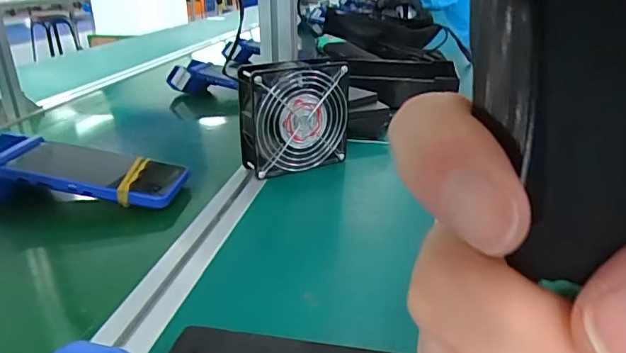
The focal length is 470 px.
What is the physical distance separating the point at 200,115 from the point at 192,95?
39 mm

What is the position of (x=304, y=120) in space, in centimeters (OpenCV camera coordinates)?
(-0.9, -6.1, 51.1)

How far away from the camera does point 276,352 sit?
278 mm

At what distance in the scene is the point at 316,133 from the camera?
524 mm

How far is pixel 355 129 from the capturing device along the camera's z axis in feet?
2.059

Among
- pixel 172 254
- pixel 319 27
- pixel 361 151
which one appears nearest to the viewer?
pixel 172 254

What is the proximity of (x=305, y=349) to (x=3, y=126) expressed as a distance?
24.10 inches

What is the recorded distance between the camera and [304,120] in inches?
20.11

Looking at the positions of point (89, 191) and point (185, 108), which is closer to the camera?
point (89, 191)

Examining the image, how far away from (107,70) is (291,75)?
1.469 metres

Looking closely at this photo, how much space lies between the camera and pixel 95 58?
1.710m

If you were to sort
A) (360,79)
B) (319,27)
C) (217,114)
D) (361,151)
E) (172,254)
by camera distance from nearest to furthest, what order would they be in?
(172,254) → (361,151) → (360,79) → (217,114) → (319,27)

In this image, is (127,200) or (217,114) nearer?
(127,200)

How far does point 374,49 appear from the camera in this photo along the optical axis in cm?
104.1

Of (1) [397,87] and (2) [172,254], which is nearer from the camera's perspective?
(2) [172,254]

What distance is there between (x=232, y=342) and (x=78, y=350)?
0.098 metres

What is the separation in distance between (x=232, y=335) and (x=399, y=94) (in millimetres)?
557

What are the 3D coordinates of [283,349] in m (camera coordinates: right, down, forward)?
(-0.017, 0.103, 0.280)

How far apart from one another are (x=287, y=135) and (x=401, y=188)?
140mm

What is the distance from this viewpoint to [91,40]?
8.188ft

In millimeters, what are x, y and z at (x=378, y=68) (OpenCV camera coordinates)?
(120, -198, 865)

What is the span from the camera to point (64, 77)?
172.7cm

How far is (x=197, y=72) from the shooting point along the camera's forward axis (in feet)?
2.665
